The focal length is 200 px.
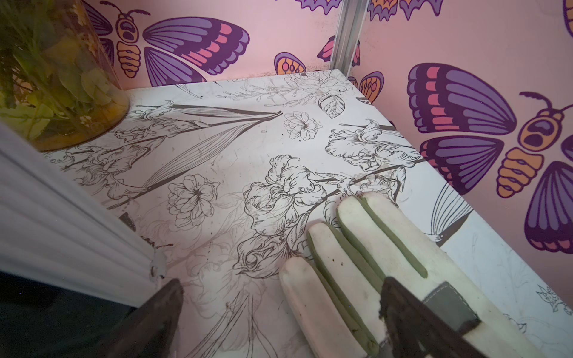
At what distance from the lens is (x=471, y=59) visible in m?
0.23

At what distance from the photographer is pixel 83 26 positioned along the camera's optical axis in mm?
235

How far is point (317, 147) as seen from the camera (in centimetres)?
27.7

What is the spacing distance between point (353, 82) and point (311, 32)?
13.3cm

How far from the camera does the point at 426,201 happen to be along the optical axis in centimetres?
22.8

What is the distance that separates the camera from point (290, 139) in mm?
284

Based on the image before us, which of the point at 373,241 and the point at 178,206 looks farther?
the point at 178,206

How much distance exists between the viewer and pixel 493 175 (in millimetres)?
240

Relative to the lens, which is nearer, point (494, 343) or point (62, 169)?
point (494, 343)

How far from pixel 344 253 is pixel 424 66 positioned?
280 mm

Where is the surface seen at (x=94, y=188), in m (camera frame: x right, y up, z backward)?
(-0.205, -0.013, -0.220)

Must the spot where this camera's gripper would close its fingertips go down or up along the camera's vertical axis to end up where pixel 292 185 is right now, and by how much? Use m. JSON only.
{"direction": "up", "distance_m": 0.040}

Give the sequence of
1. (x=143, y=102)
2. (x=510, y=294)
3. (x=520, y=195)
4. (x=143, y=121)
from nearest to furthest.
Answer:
(x=510, y=294), (x=520, y=195), (x=143, y=121), (x=143, y=102)

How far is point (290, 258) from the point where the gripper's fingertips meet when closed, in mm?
76

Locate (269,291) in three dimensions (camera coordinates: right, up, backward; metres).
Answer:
(-0.010, -0.089, -0.166)

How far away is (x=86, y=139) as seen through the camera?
0.868 feet

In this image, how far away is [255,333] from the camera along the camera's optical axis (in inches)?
5.82

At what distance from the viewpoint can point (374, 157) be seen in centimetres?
26.8

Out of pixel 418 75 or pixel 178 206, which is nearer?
pixel 178 206

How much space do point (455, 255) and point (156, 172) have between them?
32.6 cm

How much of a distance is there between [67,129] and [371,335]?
38.9 centimetres

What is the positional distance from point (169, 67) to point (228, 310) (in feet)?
1.30

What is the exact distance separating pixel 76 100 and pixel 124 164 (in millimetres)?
96

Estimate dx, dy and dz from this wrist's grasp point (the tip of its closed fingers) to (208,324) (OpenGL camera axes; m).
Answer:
(-0.055, -0.053, -0.055)

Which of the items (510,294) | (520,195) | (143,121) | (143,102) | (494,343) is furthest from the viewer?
(143,102)

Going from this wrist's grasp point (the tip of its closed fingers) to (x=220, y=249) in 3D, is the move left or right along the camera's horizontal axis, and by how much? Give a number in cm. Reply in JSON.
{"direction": "left", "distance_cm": 5.7}

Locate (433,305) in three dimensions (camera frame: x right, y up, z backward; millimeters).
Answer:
(121, -96, -160)
